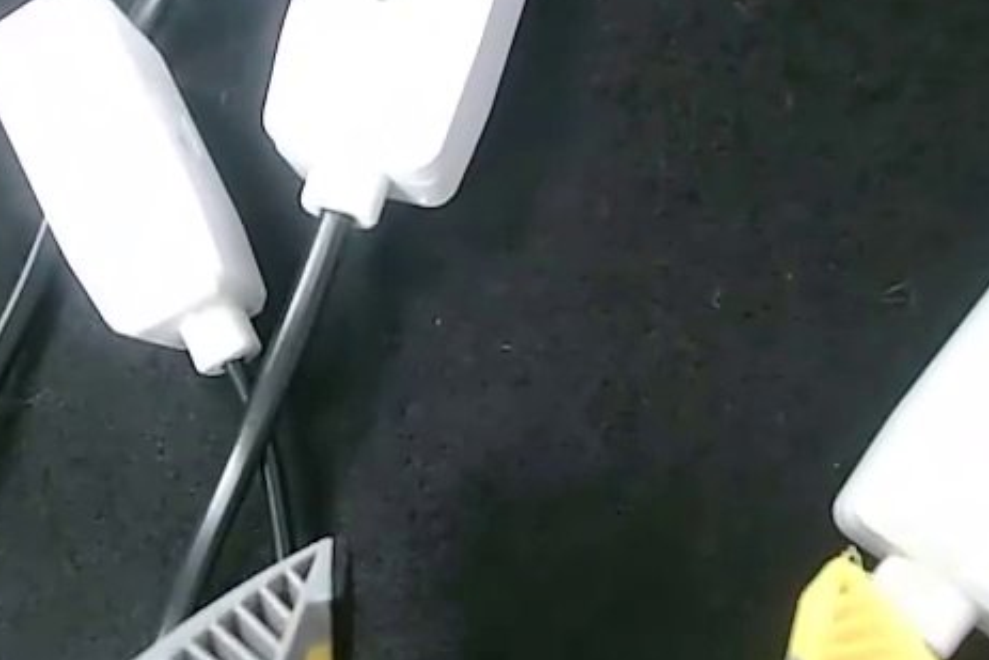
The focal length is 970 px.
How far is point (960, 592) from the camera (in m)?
0.116
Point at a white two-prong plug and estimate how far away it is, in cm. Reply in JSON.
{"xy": [120, 171], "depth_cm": 13.8}
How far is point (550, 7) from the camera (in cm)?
15.6
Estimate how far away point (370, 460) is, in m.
0.151
